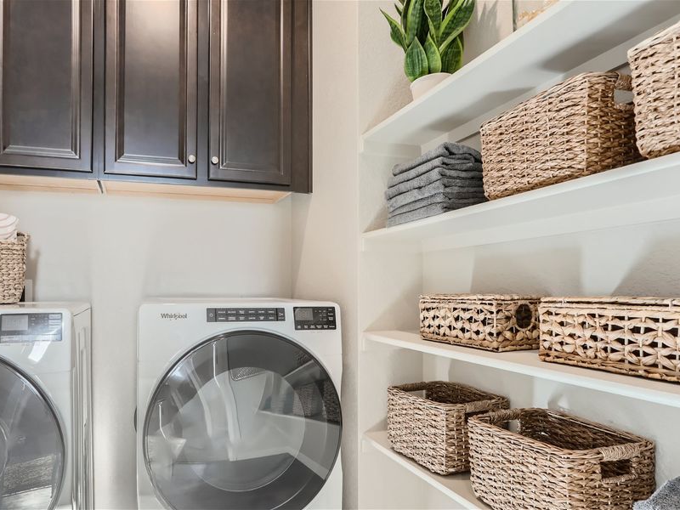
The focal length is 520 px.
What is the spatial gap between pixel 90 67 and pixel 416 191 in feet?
3.88

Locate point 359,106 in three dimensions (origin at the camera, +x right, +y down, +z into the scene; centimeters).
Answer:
(6, -46, 164)

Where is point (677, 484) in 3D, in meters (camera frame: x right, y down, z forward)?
(0.50, 0.34, 0.78)

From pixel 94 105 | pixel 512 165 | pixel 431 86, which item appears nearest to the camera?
pixel 512 165

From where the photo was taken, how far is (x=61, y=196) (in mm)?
2001

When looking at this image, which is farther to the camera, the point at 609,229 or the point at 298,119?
the point at 298,119

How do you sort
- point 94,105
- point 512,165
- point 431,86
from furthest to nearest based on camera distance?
point 94,105, point 431,86, point 512,165

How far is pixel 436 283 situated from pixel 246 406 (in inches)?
27.1

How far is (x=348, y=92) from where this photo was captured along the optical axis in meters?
1.70

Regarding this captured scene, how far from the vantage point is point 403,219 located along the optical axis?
1.44 meters

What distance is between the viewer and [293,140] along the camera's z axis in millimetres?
2000

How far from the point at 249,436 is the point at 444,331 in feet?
2.18

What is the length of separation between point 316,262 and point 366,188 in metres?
0.45

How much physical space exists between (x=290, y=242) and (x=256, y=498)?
1.11 m

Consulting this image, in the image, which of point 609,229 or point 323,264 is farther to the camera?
point 323,264

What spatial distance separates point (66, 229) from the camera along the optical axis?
200 cm

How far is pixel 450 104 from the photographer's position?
1.34 metres

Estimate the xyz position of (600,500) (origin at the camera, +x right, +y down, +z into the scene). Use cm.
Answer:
(45, 42, 91)

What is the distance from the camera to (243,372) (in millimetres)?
1529

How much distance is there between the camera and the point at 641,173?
0.79m

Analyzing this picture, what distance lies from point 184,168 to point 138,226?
414 mm

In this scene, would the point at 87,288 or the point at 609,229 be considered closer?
the point at 609,229

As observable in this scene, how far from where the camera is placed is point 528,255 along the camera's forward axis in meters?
1.30
